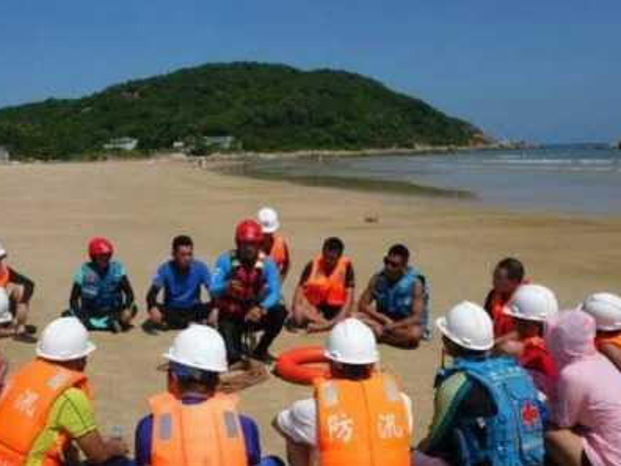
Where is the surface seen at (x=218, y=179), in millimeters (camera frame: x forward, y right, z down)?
(46746, -6044, -3502)

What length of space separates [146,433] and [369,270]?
9.13 metres

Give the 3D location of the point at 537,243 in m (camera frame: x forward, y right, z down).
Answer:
(15.33, 4.70, 0.24)

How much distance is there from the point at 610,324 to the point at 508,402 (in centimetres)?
122

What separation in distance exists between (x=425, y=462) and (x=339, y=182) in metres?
37.9

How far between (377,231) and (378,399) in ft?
46.0

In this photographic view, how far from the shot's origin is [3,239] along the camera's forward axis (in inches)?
617

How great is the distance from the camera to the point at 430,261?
13.0 m

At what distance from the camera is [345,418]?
3.39 metres

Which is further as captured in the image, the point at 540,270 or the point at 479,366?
the point at 540,270

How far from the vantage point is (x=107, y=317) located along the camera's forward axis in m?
8.07

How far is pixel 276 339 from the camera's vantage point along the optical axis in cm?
799

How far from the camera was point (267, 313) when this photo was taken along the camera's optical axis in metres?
6.99

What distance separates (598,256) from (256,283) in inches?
351

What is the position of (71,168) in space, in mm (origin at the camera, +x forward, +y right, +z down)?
(67674, -23120, -6243)

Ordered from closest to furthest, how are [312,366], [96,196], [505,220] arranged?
[312,366]
[505,220]
[96,196]

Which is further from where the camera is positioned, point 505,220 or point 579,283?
point 505,220

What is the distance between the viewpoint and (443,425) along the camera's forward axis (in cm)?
398

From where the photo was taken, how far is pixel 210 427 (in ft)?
10.5

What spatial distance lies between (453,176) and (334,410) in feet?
153

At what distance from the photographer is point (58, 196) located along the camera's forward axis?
28725 mm

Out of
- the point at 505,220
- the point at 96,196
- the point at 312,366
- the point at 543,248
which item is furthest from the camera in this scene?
the point at 96,196

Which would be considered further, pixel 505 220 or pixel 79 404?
pixel 505 220
